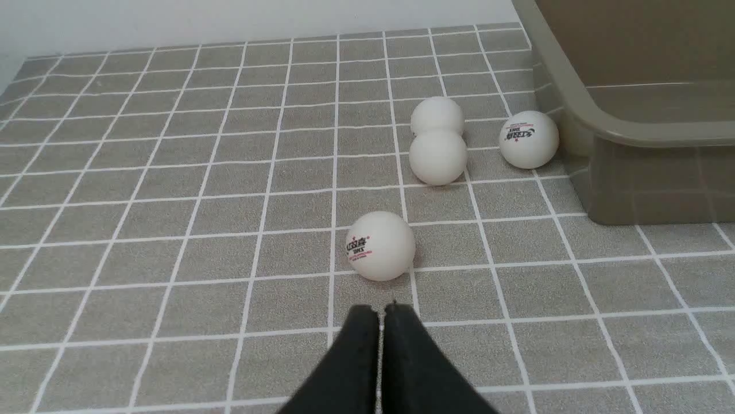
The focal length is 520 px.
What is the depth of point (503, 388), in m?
0.25
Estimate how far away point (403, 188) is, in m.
0.36
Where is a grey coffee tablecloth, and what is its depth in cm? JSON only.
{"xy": [171, 218], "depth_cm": 34.0}
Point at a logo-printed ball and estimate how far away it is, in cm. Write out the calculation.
Pixel: (380, 245)
Endpoints: (349, 230), (411, 262)
Apparent size = √((411 - 349)² + (262 - 230)²) = 70 px
Actual size ≈ 3.9 cm
Depth = focal length × actual size / apparent size = 520 × 3.9 / 70 = 29.0 cm
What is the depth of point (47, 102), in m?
0.46
